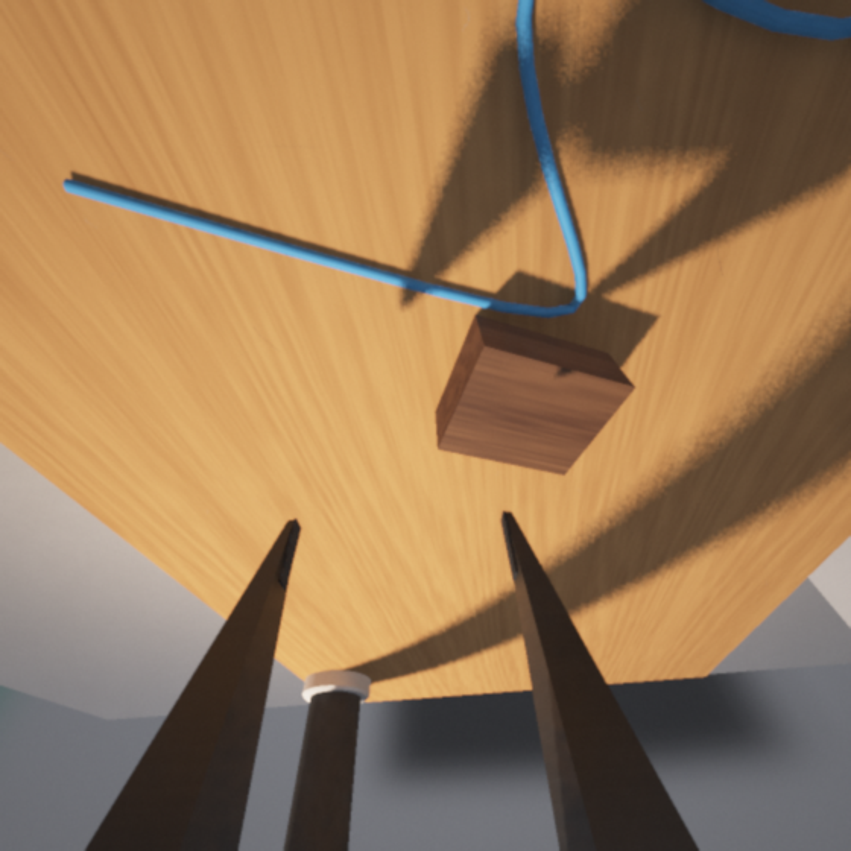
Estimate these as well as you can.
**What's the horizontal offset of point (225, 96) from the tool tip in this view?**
5.4 centimetres to the left

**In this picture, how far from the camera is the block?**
16.5 centimetres

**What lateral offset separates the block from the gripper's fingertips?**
5.6 centimetres to the right

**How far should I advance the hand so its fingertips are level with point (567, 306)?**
7.9 centimetres

